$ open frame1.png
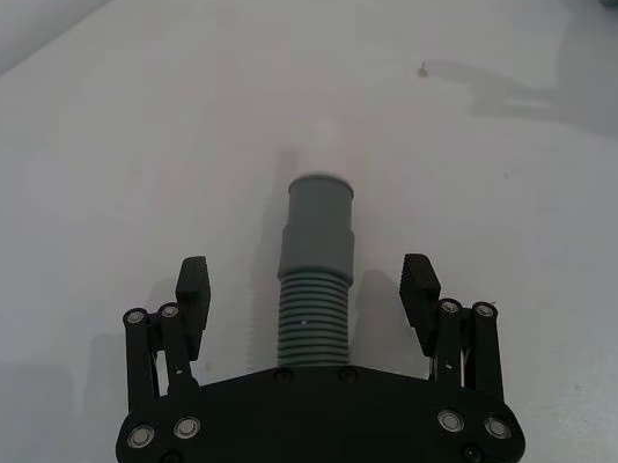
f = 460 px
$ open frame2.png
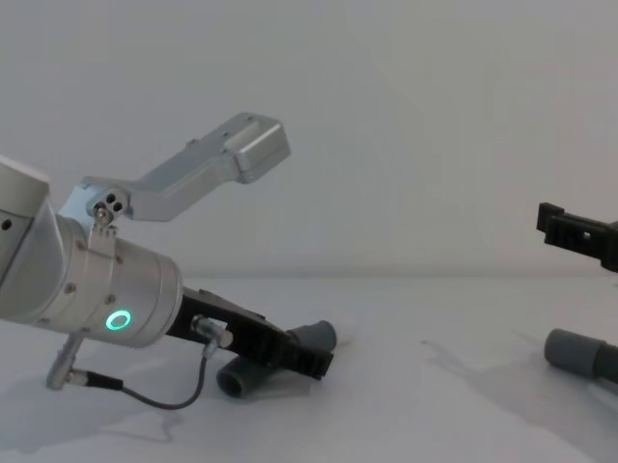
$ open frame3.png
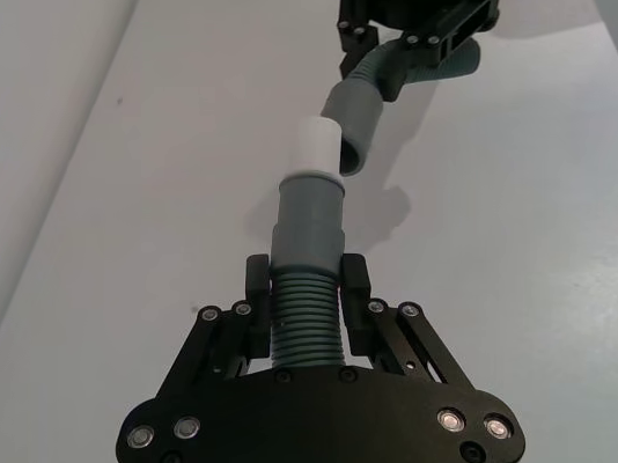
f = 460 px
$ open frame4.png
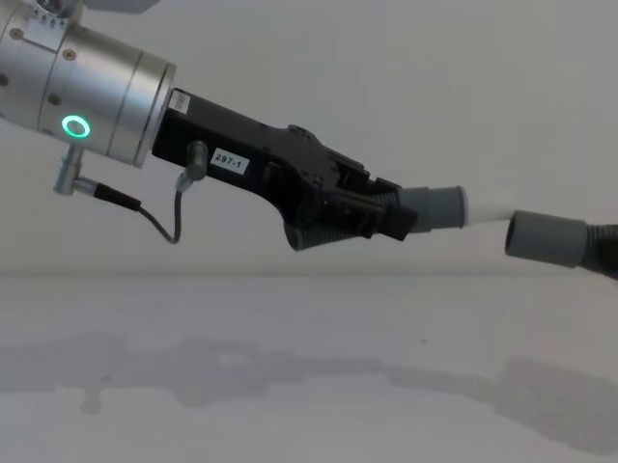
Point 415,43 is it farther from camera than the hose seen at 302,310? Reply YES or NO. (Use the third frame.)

YES

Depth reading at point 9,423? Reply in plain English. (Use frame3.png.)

Point 9,423 sits 27.2 cm from the camera.

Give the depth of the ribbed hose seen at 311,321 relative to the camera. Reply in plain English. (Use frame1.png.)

The distance from the camera to the ribbed hose seen at 311,321 is 14.3 cm.

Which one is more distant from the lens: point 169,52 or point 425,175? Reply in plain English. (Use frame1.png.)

Of point 169,52 and point 425,175, the camera is farther from point 169,52.

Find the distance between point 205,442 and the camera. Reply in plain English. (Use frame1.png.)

Point 205,442 lies at roughly 8.9 cm from the camera.

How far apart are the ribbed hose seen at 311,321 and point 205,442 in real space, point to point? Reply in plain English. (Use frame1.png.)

The ribbed hose seen at 311,321 and point 205,442 are 6.0 cm apart.

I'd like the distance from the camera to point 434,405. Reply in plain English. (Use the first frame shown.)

Point 434,405 lies at roughly 9.9 cm from the camera.

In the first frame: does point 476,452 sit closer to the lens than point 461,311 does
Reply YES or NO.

YES

